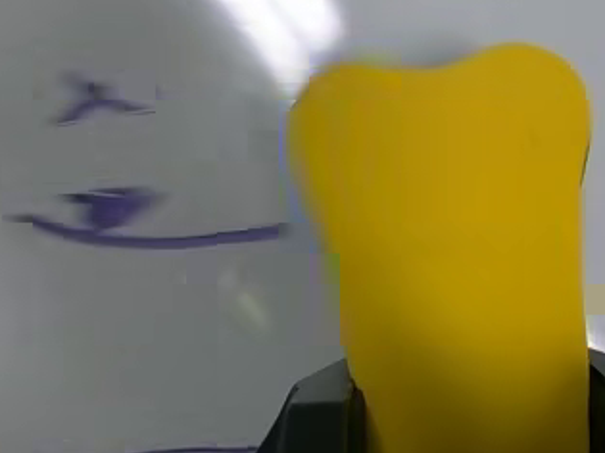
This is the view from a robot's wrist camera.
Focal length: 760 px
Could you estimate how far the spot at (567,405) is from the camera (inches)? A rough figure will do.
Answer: 3 in.
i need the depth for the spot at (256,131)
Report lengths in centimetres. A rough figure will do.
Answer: About 11 cm.
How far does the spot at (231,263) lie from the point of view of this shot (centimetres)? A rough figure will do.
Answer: 11 cm, roughly.
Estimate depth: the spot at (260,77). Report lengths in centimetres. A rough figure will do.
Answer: Roughly 11 cm from the viewpoint.
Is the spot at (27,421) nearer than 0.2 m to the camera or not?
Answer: yes
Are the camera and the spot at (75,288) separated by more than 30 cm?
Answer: no
